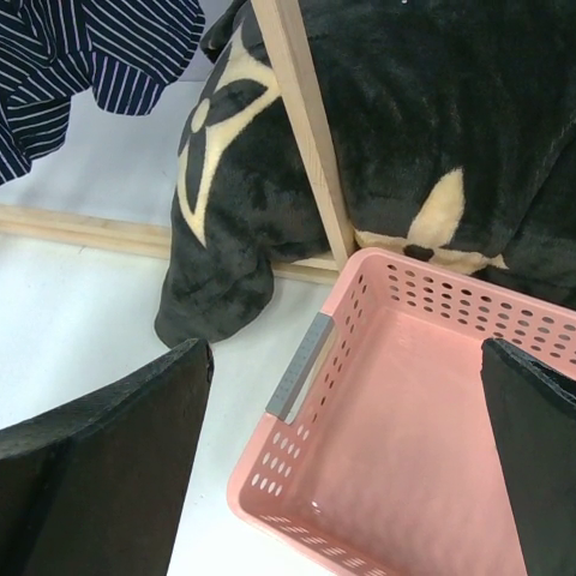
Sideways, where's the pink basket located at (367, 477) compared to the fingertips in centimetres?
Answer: right 1.6
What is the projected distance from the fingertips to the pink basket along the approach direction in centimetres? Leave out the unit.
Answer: 5.8
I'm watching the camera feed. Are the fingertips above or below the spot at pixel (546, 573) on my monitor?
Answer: above
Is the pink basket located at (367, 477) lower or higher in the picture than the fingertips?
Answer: lower
